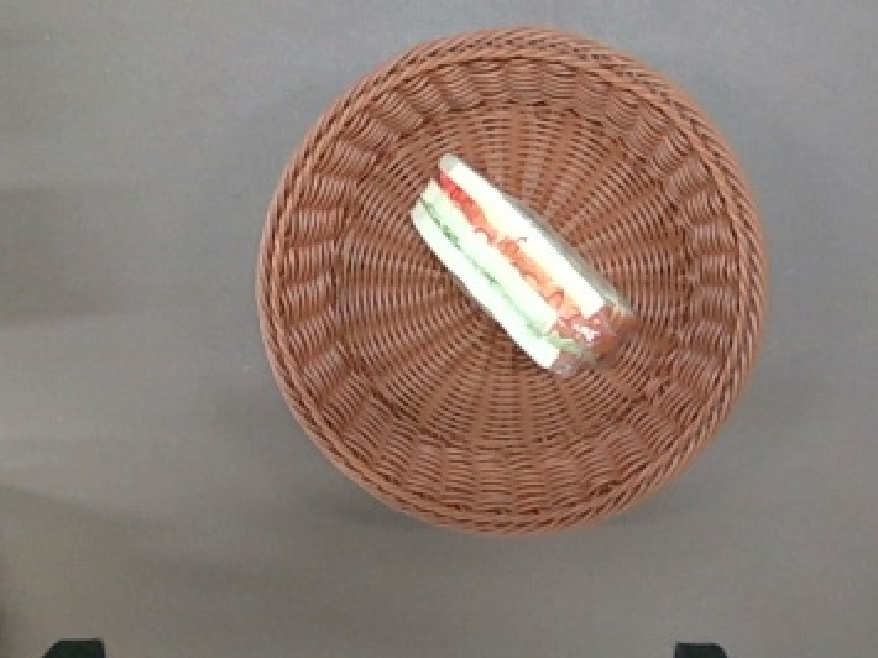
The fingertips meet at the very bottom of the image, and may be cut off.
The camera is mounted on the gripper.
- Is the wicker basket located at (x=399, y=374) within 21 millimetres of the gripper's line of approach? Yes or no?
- no
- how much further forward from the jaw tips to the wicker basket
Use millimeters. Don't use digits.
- four hundred forty-six millimetres
